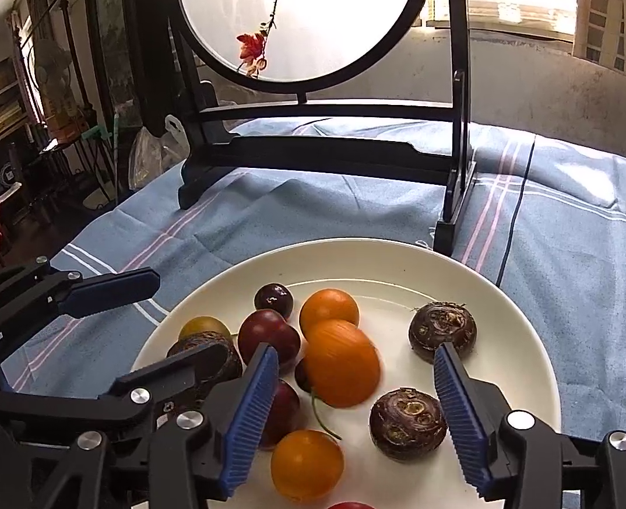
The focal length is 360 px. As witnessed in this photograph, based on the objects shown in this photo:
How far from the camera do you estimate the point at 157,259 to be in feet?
1.206

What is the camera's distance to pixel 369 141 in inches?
14.02

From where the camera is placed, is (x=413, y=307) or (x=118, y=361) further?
(x=118, y=361)

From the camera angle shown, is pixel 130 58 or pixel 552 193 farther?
pixel 130 58

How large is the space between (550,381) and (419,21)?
963 mm

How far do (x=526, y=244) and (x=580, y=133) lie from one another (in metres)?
0.756

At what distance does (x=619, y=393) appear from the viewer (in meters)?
0.154

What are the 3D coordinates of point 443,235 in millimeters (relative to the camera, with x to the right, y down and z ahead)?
(112, -17, 297)

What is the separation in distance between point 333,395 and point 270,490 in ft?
0.215

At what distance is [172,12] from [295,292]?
0.371 meters

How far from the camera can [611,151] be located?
68.9cm

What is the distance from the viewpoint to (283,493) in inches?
5.75

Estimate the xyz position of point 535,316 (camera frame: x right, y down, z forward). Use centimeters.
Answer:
(16.0, 4.5, 22.2)

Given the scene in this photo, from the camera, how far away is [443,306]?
0.212m

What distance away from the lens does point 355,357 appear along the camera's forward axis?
17.9 cm

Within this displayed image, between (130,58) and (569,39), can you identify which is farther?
(130,58)

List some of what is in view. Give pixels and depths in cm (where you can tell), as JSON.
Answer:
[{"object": "white plate", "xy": [496, 339], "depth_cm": 19.3}, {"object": "big orange", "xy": [342, 369], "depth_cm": 17.8}, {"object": "water chestnut", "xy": [408, 424]}]

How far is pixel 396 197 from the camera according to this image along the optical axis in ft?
1.268
